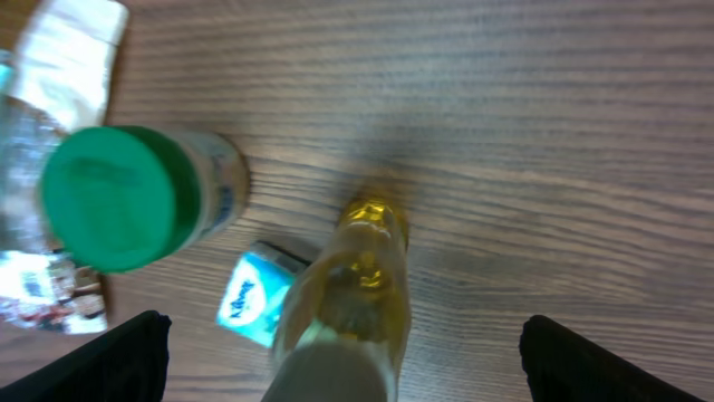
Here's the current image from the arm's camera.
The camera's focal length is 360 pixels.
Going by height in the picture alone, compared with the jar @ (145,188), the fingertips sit lower.
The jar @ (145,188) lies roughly 0.12 meters from the fingertips.
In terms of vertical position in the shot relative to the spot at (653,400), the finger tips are further up.
